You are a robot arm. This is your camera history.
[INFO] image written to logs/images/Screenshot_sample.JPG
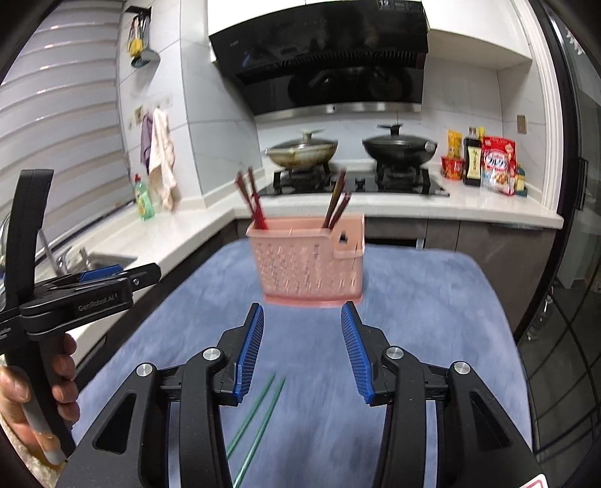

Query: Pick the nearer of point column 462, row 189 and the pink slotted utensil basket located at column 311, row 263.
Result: the pink slotted utensil basket located at column 311, row 263
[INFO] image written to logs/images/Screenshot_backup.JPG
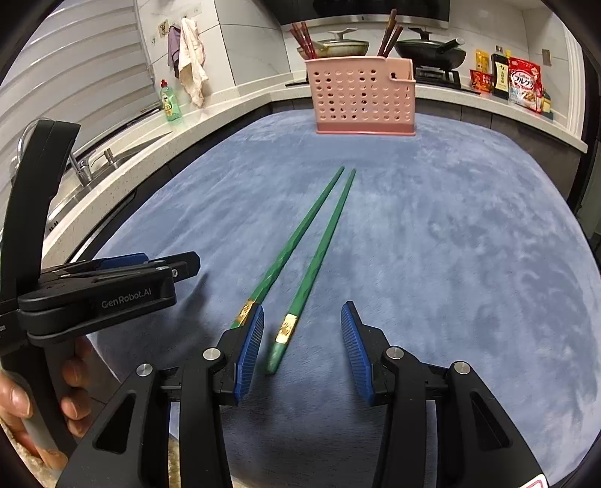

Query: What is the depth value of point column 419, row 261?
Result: 16.2cm
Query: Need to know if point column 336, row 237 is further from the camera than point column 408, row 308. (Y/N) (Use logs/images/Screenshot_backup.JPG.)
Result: Y
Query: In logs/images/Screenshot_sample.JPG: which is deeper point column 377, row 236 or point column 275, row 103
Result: point column 275, row 103
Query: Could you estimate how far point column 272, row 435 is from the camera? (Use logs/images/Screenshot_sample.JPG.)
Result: 21.0cm
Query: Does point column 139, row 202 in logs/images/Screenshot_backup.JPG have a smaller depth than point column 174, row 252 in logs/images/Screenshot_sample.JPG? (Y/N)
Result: Y
